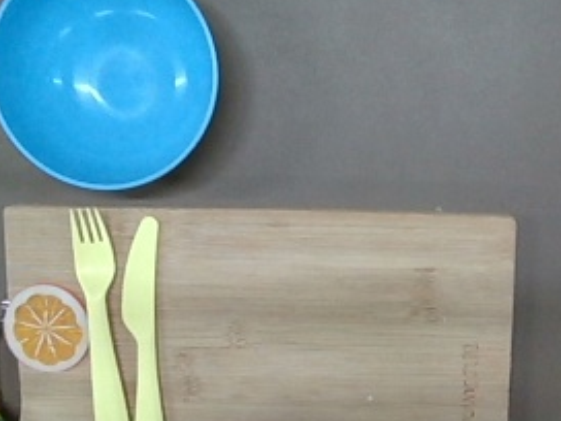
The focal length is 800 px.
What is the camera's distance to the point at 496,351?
0.503 meters

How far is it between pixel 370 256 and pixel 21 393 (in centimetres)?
25.0

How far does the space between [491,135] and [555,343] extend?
5.69 inches

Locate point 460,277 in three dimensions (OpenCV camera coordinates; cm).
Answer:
(11.6, 4.3, 50.3)

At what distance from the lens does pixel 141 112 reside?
52.5 cm

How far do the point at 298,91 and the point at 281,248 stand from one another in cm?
10.1

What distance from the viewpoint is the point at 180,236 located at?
525 mm

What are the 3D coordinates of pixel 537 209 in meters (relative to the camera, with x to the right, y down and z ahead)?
(0.167, -0.001, 0.506)

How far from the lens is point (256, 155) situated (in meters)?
0.529

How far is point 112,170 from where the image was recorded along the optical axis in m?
0.506

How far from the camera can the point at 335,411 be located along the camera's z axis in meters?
0.520

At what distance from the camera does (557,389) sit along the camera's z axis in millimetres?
512

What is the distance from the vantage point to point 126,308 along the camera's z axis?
530 mm

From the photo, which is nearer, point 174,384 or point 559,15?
point 559,15

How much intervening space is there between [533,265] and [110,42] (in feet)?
0.994

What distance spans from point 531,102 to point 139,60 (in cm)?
24.8

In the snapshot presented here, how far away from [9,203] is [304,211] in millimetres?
196

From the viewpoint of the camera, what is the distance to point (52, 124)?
51.2 centimetres

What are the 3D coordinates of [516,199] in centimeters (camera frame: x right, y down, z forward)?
(15.3, -0.8, 50.8)
